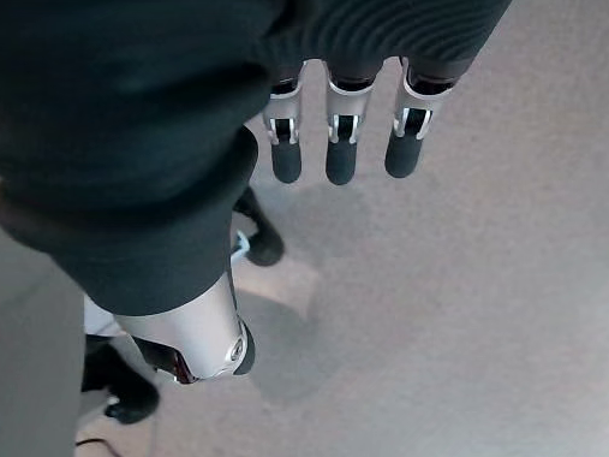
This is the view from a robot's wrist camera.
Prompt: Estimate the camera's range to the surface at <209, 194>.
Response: approximately 3 in

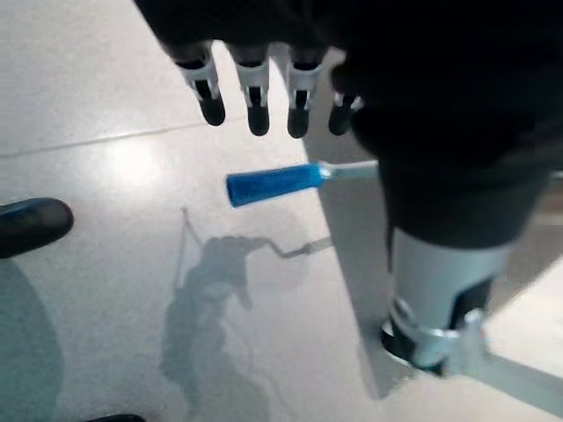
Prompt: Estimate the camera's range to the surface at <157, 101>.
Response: approximately 20 in

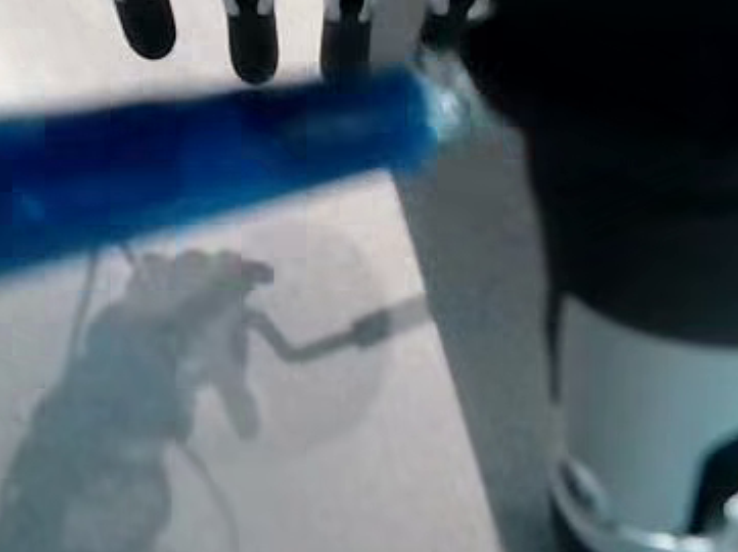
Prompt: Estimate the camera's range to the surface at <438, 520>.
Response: approximately 20 in

